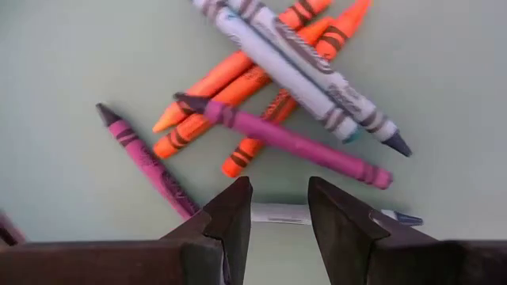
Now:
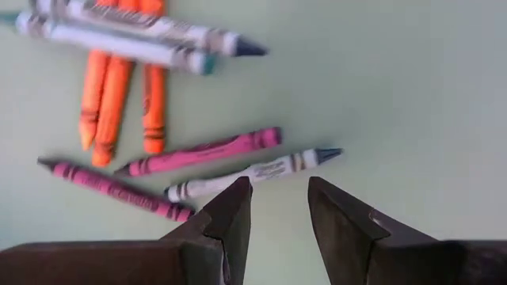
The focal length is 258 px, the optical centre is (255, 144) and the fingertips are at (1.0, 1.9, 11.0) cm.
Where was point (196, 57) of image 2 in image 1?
[348, 124]
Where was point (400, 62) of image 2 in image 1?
out of view
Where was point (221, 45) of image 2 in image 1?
[378, 127]
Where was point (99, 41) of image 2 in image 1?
[264, 54]
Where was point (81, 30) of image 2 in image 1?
[256, 36]
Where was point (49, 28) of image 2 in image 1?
[224, 15]
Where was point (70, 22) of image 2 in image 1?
[251, 24]
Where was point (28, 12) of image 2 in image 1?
out of view
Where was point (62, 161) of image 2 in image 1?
[123, 120]
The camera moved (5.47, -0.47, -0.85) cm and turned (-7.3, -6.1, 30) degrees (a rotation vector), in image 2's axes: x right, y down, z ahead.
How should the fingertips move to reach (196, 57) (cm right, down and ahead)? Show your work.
Match in image 1: (348, 124)
Lens distortion: small
Without the rotation = (348, 124) rotated by (7.3, 6.1, -30) degrees = (349, 35)
Disparity in x = 349 - 196 = 153 px
Pixels from centre = 349 - 255 = 94 px
Depth = (focal length · move right - pixels from centre · move ahead) / disparity = (258 · 5.47 - 94 · (-0.85)) / 153 = (1411.26 - (-79.9)) / 153 = 1491.16 / 153 = 9.7 cm
Right of the camera = (x - centre x) · depth / focal length = (196 - 255) · 9.7 / 258 = -2.2 cm
Down from the camera = (y - centre y) · depth / focal length = (57 - 144) · 9.7 / 258 = -3.3 cm
Offset = (right, down, depth) - fingertips = (-2.2, -3.3, 9.7) - (1.0, 1.9, 11.0) = (-3.2, -5.2, -1.3) cm
Between the fingers? no
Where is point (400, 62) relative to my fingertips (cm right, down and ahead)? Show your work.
Match in image 1: out of view, so can't triangulate
Estimated depth ≈ 10.0 cm
Right of the camera = (x - centre x) · depth / focal length = (400 - 255) · 10.0 / 258 = 5.6 cm
Down from the camera = (y - centre y) · depth / focal length = (62 - 144) · 10.0 / 258 = -3.2 cm
Offset = (right, down, depth) - fingertips = (5.6, -3.2, 10.0) - (1.0, 1.9, 11.0) = (4.6, -5.1, -1.0) cm
Between the fingers? no
